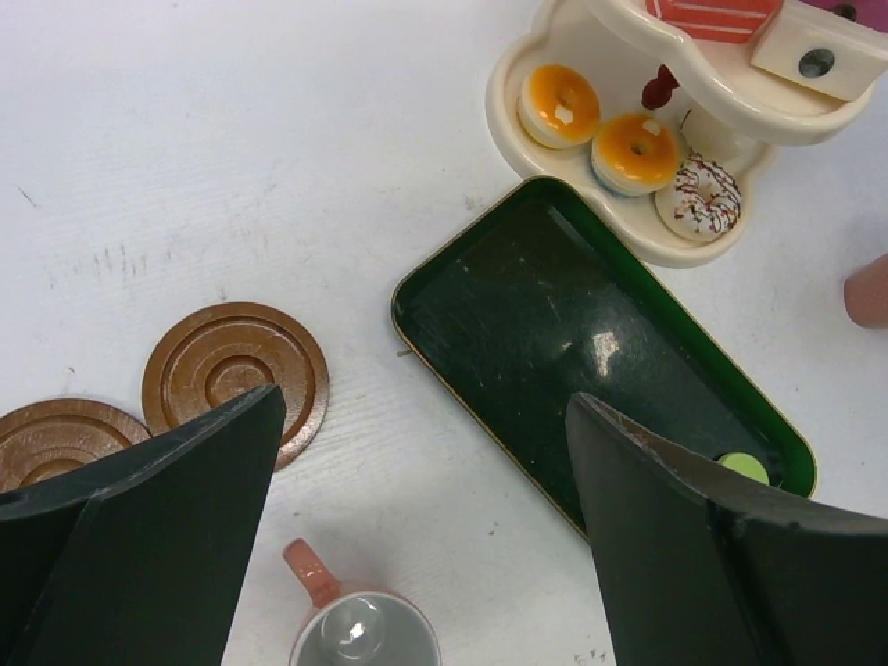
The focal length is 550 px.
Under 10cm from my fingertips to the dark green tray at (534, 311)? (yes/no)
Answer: no
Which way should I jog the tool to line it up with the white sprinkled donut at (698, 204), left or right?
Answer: Right.
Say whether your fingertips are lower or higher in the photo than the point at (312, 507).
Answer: In the photo, the fingertips appear higher than the point at (312, 507).
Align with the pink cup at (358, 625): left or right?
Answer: The pink cup at (358, 625)? left.
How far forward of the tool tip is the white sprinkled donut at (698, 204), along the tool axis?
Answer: The white sprinkled donut at (698, 204): 27.1cm.
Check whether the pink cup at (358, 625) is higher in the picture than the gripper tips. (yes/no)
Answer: No.
